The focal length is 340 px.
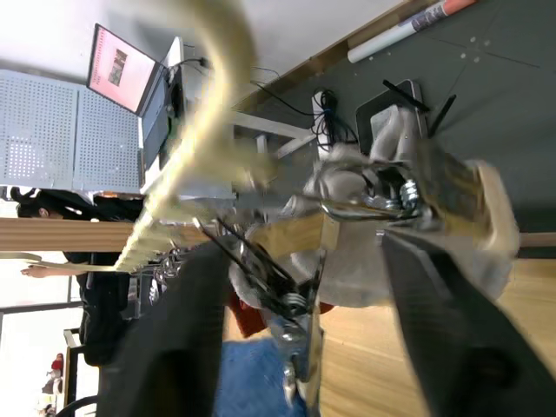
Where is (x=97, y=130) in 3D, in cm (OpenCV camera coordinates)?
(-86.1, -36.0, 160.0)

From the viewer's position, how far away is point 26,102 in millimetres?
1452

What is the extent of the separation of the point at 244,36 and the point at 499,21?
1089 millimetres

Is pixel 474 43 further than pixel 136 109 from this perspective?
No

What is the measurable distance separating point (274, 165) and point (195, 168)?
24 mm

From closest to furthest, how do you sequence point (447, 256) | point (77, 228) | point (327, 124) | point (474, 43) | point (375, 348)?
point (447, 256) → point (375, 348) → point (77, 228) → point (474, 43) → point (327, 124)

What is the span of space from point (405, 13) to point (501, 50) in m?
0.325

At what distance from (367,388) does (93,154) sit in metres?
1.625

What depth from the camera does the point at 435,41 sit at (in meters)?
1.029

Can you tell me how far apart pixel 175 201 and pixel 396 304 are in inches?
2.79

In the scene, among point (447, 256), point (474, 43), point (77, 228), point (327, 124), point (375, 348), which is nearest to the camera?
point (447, 256)

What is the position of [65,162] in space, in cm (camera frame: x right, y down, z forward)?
(-97.3, -20.0, 153.4)

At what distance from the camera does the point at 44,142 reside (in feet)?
4.890

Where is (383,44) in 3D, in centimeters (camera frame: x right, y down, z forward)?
(35.4, -55.2, 115.4)

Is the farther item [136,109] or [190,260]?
[136,109]

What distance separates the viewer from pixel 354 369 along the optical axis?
0.381 m

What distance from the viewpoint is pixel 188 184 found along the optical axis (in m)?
0.105

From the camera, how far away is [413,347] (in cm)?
7.6

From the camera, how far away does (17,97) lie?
56.50 inches

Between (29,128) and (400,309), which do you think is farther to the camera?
(29,128)

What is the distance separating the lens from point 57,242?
0.474 metres

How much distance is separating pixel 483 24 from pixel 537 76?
0.715 feet

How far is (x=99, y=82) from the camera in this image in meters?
1.278
